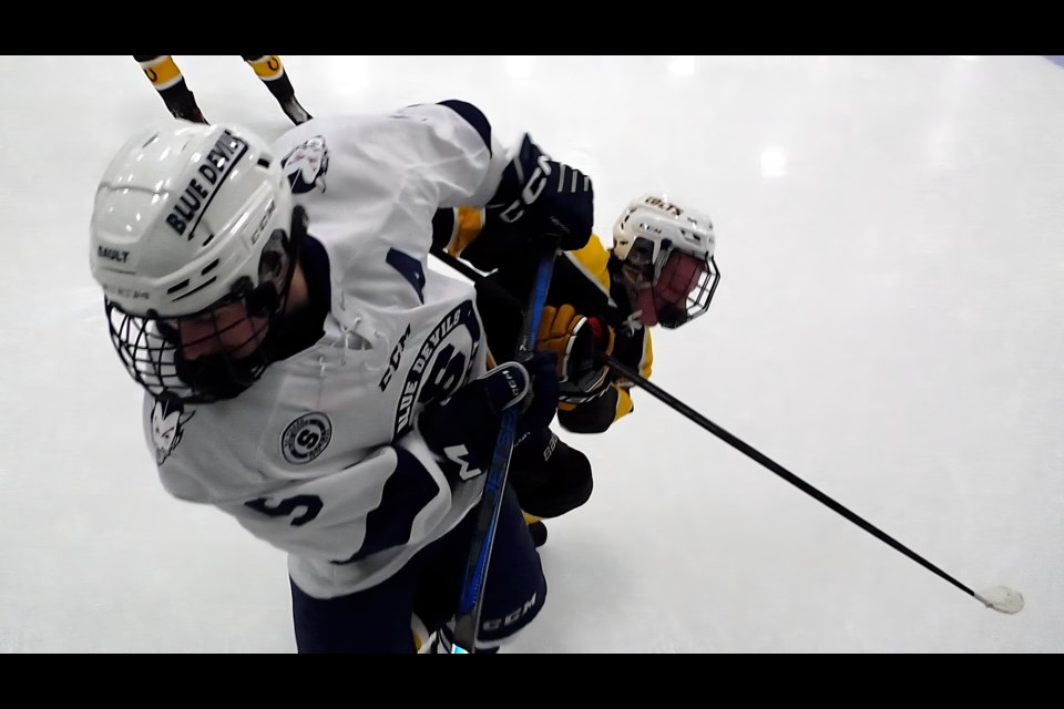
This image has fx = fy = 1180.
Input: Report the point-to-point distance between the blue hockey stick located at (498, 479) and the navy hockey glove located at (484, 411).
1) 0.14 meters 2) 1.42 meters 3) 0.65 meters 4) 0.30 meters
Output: 1
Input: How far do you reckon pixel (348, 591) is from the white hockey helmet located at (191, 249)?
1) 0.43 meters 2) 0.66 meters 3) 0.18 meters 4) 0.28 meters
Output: 2
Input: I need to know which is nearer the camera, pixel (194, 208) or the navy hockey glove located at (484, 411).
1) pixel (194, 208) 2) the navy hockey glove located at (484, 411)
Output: 1
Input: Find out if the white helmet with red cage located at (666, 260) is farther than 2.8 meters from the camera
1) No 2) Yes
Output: 1
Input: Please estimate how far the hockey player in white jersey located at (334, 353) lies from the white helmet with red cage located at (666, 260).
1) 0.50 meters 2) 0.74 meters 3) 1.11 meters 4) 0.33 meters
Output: 2
